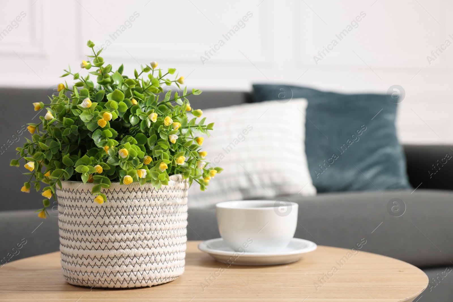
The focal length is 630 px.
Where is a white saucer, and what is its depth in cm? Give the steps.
Position in the image: (256, 258)
Endpoints: (198, 248), (315, 249)
Size in the image = sqrt((315 - 198)^2 + (249 - 248)^2) = 117 px
Real size ≈ 15.7 cm
Distance = focal length * real size / size in the image = 630 * 15.7 / 117 = 84.5 cm
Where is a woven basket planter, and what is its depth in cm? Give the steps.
Position in the image: (123, 233)
Endpoints: (60, 240), (186, 226)
Size in the image = sqrt((186 - 60)^2 + (240 - 226)^2) = 127 px
Real size ≈ 14.8 cm
Distance = focal length * real size / size in the image = 630 * 14.8 / 127 = 73.4 cm
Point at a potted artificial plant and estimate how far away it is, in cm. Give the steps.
Position in the image: (117, 173)
Endpoints: (101, 49), (125, 287)
Size in the image = sqrt((125 - 101)^2 + (287 - 49)^2) = 239 px
Real size ≈ 28.1 cm
Distance = focal length * real size / size in the image = 630 * 28.1 / 239 = 74.1 cm
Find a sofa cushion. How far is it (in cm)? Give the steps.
Position in the image: (347, 139)
Endpoints: (254, 84), (409, 186)
Size in the image = sqrt((409 - 254)^2 + (186 - 84)^2) = 186 px
Real size ≈ 49.6 cm
Distance = focal length * real size / size in the image = 630 * 49.6 / 186 = 168.0 cm
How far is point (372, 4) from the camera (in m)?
2.368
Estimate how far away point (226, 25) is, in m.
2.071
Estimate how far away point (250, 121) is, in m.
1.531
